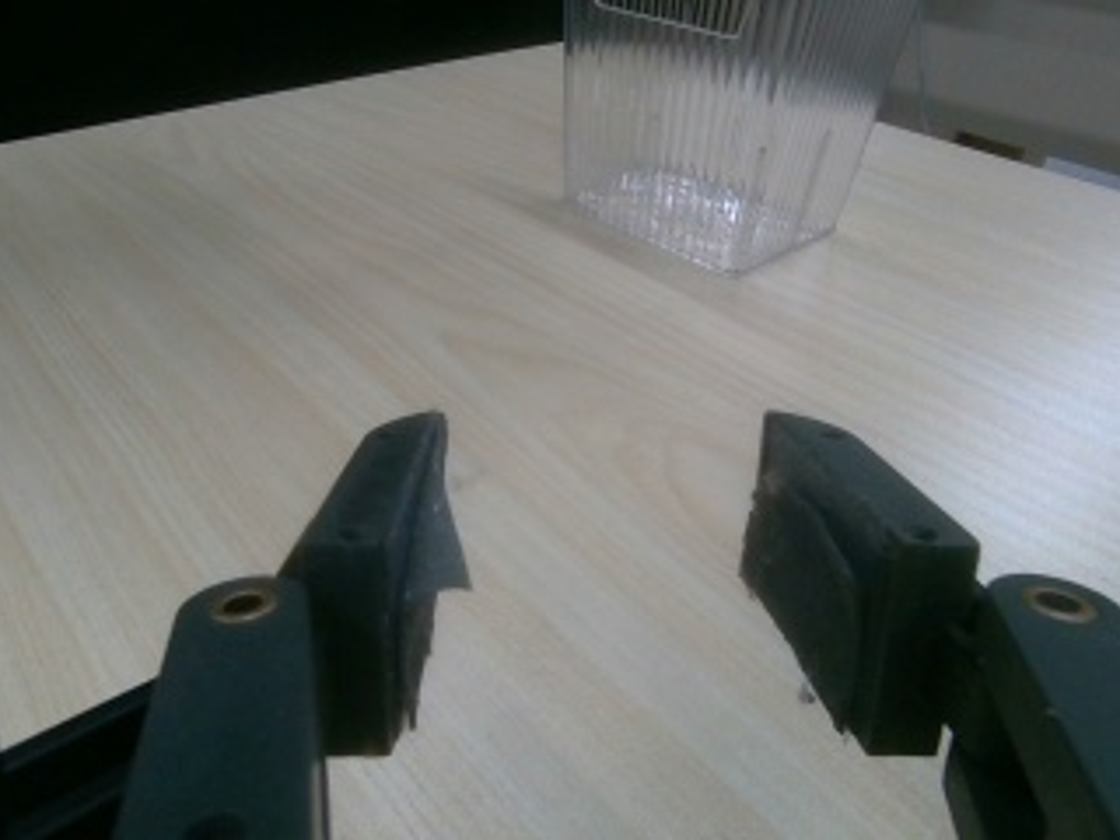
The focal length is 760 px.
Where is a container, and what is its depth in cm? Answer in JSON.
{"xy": [719, 89], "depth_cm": 26.2}
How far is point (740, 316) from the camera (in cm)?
27.7
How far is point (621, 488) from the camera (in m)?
0.20
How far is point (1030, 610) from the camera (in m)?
0.06
